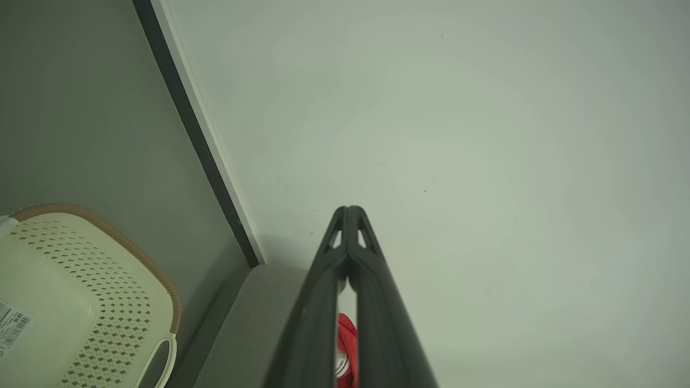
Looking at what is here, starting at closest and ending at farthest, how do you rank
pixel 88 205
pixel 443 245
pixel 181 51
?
pixel 88 205, pixel 181 51, pixel 443 245

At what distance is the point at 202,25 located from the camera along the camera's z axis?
48.3cm

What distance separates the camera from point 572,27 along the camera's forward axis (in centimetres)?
45.2

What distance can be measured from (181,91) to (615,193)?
3.302 ft

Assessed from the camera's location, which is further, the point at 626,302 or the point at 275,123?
the point at 626,302

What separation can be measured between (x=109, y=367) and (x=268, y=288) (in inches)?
14.57

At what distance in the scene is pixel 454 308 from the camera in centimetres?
81.9

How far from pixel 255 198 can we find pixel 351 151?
0.297 metres

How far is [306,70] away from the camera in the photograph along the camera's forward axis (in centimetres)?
52.5

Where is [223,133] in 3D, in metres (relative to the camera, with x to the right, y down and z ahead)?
(-0.292, -0.173, 0.608)

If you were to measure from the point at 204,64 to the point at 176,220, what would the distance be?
0.362 meters

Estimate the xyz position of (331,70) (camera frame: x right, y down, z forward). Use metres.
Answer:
(-0.031, -0.277, 0.524)

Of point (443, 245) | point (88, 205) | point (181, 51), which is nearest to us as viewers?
point (88, 205)

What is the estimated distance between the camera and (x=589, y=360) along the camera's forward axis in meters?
0.816

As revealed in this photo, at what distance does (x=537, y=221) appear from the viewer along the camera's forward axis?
25.29 inches

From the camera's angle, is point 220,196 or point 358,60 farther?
point 220,196

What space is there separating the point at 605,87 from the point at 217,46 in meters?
0.788

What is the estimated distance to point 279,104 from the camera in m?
0.565

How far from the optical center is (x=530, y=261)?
697mm

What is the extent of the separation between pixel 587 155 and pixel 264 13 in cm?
74.7

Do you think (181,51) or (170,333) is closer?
(170,333)

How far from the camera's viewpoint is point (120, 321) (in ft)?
1.343

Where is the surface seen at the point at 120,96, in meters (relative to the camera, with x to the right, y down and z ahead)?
(-0.435, -0.211, 0.474)
